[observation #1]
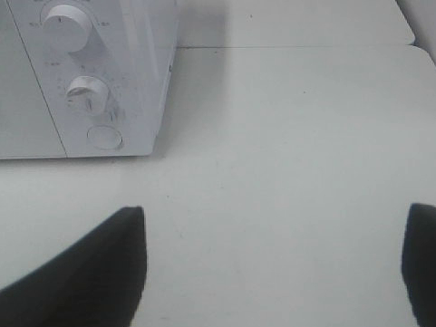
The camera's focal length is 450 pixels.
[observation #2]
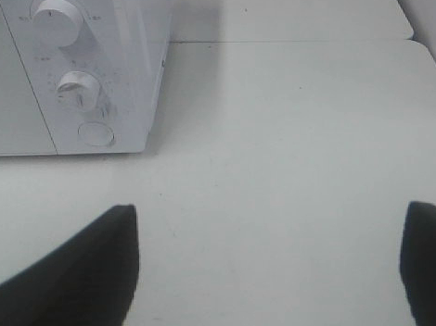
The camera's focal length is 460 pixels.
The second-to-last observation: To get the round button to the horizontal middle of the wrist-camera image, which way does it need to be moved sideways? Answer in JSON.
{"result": "right"}
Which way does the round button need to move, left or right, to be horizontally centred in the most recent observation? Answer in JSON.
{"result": "right"}
